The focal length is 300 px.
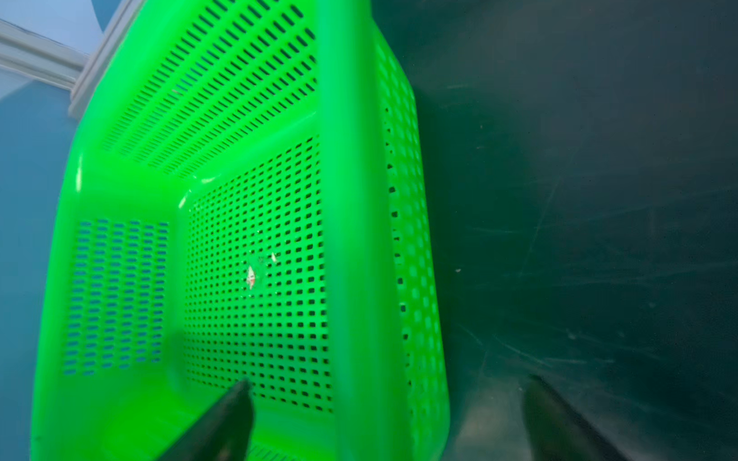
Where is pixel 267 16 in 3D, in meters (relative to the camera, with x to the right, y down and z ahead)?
(-0.046, -0.092, 0.140)

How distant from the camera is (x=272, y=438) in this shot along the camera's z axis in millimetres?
185

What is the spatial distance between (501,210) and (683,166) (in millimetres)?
59

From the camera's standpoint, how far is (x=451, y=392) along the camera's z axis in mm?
140

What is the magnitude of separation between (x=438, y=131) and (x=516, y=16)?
0.189 ft

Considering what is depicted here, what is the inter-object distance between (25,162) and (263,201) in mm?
311

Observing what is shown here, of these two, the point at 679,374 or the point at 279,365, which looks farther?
the point at 279,365

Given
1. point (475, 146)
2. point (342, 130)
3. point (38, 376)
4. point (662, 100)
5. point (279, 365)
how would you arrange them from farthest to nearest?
point (38, 376), point (279, 365), point (475, 146), point (662, 100), point (342, 130)

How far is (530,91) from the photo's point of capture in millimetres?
129

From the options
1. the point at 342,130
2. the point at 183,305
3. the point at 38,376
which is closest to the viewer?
the point at 342,130

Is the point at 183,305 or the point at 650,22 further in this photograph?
the point at 183,305

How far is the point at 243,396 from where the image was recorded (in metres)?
0.092

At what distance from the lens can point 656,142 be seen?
0.332 ft

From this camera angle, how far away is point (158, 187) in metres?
0.286

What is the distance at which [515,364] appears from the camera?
12.4cm

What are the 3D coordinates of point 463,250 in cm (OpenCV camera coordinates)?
(4.5, 0.9, 14.2)

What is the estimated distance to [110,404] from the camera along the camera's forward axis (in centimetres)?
24.0

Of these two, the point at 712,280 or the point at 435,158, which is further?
the point at 435,158

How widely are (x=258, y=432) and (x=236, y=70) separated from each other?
0.206 m

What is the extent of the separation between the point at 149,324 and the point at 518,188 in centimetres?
30.5

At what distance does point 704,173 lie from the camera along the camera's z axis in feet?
0.305

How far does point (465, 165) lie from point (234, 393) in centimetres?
12.6

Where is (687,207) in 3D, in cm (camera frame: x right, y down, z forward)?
(10.4, -0.7, 9.5)
